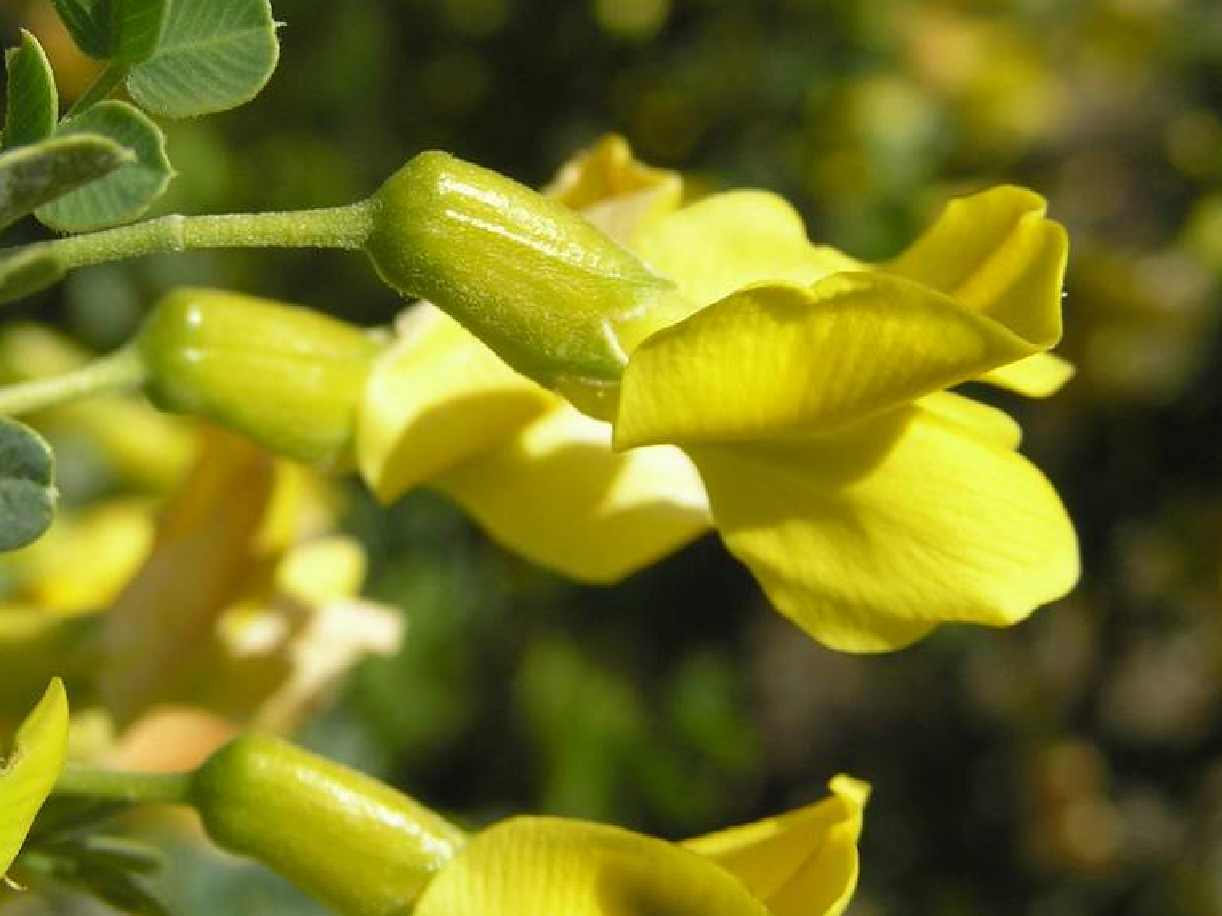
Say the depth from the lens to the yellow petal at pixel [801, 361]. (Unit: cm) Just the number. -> 10.0
